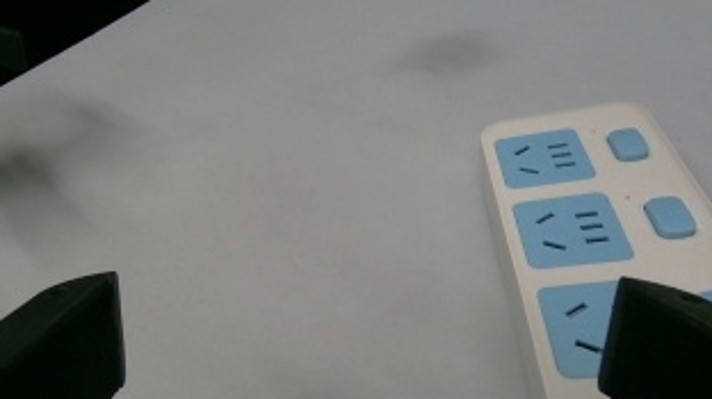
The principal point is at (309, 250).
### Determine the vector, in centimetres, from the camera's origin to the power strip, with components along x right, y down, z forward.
(10.8, -1.3, 18.2)

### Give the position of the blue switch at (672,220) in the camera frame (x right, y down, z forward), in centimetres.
(12.6, -1.1, 17.1)

